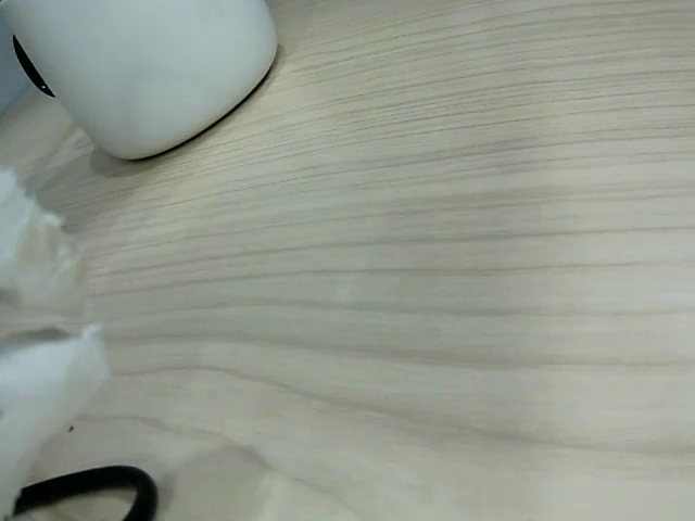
Depth to the spot at column 290, row 147, please. In centimeters, please. Number only. 17.2
Tell me the distance from the viewpoint to the spot at column 258, row 326. In centimeters, please. Number only. 12.7
Can you tell how far the spot at column 49, row 49 is from the camera, in centimeters? Number only. 16.3
in the picture how much farther away the spot at column 129, row 77 is than the spot at column 279, row 337
In centimeters, please. Number only. 5.4
I want to know how far the spot at column 248, row 392 is from the camera. In centimeters, please. Number only. 11.5
